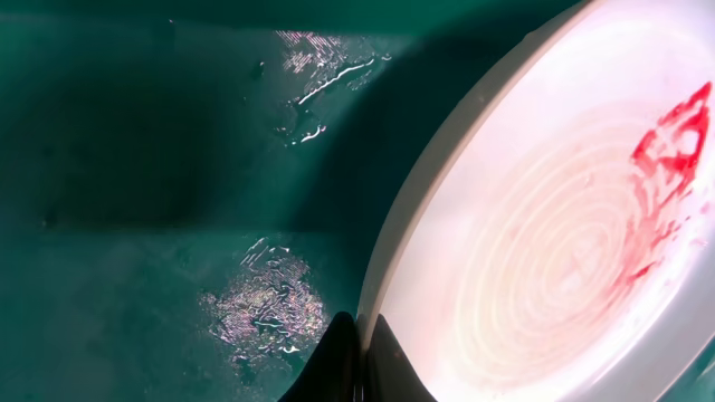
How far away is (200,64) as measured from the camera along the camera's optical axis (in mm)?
93

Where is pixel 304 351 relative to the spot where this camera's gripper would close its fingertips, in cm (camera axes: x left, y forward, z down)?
(1.9, 3.5, 2.0)

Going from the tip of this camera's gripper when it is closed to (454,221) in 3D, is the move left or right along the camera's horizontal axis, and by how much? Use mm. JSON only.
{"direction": "right", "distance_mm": 28}

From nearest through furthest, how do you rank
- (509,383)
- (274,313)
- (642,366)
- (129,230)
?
(129,230), (274,313), (509,383), (642,366)

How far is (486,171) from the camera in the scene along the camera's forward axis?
0.104m

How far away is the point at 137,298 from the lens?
4.22 inches

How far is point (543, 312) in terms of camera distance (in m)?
0.140

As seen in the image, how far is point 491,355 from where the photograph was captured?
135 mm

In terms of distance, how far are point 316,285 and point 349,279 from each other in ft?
0.038

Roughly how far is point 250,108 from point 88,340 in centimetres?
8.4

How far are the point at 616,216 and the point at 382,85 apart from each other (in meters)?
0.101

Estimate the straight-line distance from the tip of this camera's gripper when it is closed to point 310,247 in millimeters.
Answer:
34

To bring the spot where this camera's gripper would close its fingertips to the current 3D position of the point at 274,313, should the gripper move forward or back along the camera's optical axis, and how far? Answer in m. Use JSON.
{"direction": "forward", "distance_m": 0.027}

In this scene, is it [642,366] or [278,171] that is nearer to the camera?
[278,171]

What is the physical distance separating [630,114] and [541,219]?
4.4cm

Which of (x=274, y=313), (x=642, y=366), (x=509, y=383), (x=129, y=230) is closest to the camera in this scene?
(x=129, y=230)

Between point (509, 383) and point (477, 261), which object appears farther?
point (509, 383)

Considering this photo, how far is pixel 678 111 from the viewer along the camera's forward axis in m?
0.124

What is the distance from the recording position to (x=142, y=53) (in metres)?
0.089

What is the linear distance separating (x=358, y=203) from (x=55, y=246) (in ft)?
0.280

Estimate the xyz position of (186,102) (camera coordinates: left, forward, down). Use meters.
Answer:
(0.046, 0.095, -0.026)

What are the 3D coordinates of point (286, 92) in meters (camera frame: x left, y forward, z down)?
(0.020, 0.101, -0.031)

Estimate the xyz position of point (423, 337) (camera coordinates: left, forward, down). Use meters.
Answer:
(-0.021, 0.115, 0.043)

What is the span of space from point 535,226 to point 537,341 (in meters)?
0.055

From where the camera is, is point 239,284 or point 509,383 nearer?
point 239,284

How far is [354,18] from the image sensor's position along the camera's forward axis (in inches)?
3.95

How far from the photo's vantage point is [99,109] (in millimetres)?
90
